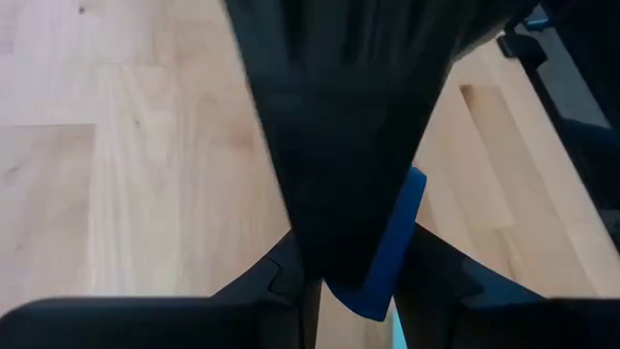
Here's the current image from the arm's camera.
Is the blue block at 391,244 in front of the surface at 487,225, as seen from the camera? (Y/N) Y
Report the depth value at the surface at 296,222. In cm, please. 6.0 centimeters
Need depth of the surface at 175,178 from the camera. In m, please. 0.205 meters
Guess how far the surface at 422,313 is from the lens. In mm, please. 74 millimeters
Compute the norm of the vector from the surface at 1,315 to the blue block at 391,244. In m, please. 0.184 meters
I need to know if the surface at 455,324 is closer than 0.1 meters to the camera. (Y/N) Y
